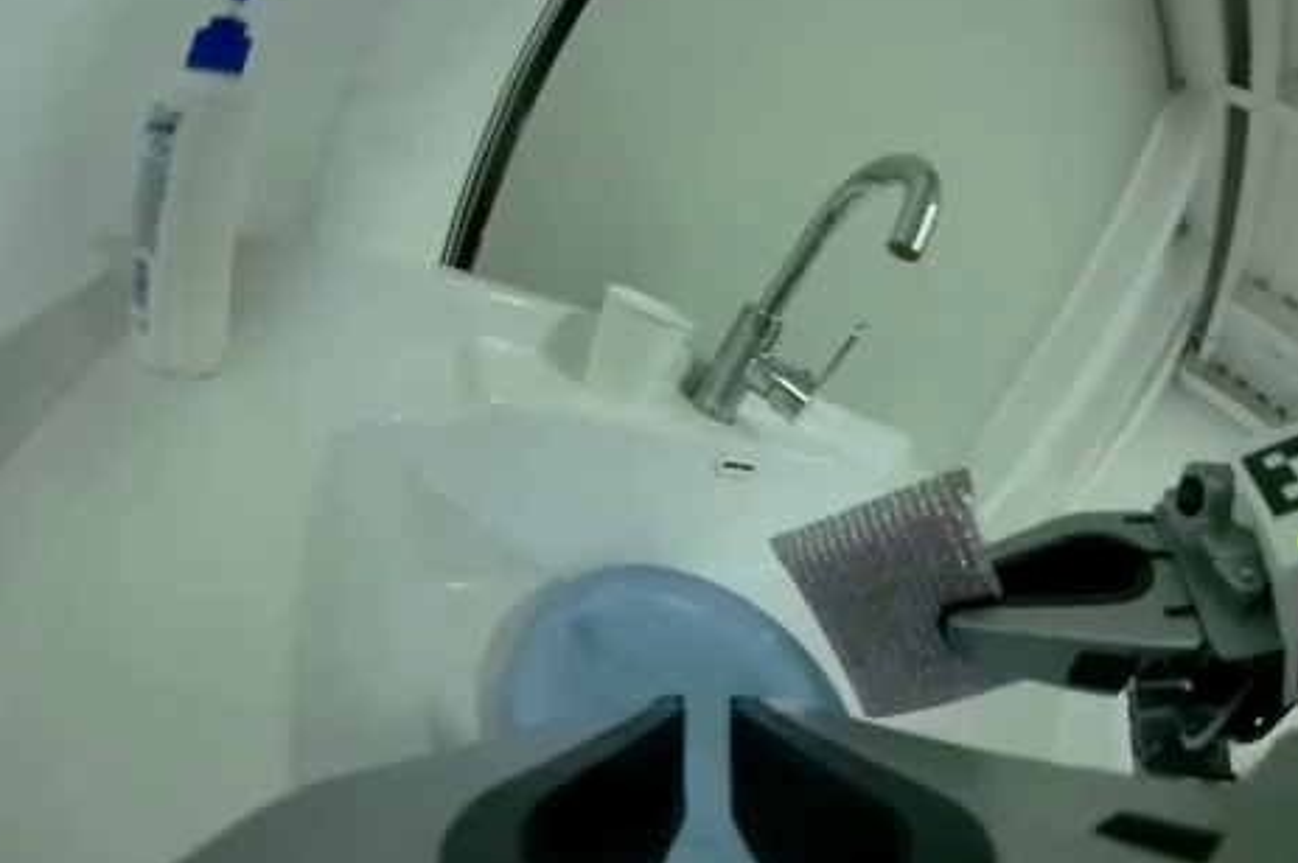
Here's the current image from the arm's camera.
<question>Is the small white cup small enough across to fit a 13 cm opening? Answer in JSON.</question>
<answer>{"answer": true}</answer>
